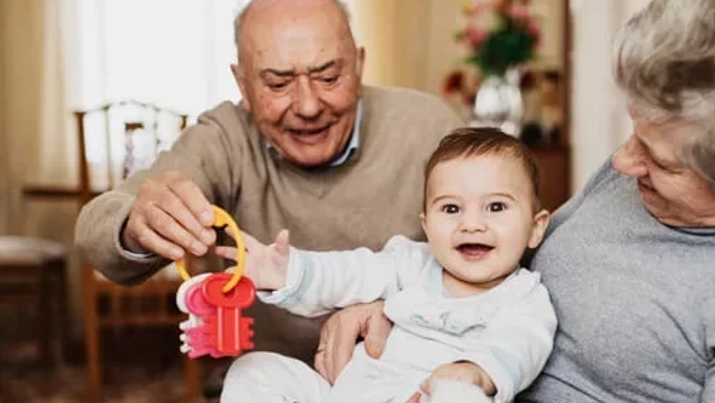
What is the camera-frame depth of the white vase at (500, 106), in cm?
419.9
